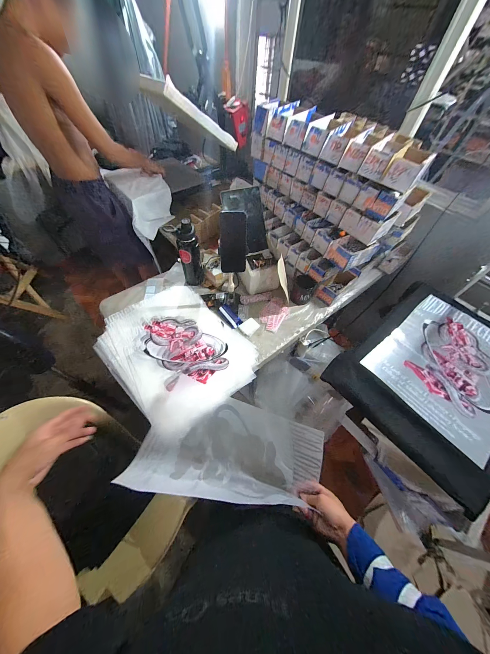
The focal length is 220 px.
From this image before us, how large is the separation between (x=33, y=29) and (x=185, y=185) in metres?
0.70

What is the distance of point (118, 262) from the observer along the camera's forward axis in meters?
1.59

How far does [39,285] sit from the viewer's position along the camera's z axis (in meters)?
2.12

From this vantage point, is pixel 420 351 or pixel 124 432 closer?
pixel 420 351

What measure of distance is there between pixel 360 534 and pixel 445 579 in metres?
1.25

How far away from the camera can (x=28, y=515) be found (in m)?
0.34

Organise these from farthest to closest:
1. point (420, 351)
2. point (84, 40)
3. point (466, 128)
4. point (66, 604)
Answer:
point (84, 40) → point (466, 128) → point (420, 351) → point (66, 604)

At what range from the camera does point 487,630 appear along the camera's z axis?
38.72 inches

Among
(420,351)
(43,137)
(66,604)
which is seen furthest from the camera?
(43,137)

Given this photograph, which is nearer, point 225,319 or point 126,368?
point 126,368

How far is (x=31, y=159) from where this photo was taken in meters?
1.81

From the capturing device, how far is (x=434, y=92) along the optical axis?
0.83m

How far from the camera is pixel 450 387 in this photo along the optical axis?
0.64 meters

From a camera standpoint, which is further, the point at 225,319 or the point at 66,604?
the point at 225,319

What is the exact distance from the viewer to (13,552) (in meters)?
0.30

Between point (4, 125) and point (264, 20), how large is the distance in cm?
197.9

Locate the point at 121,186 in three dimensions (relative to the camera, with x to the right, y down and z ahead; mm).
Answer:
(-721, -819, 1296)

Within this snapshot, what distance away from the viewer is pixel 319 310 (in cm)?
95.4

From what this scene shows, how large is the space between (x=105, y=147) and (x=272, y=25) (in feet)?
3.90

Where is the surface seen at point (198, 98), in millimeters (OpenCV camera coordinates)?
(-278, -1366, 1326)

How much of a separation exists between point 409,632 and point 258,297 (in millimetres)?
886

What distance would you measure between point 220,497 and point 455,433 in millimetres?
608

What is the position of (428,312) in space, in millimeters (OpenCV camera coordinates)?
(673, -53, 811)
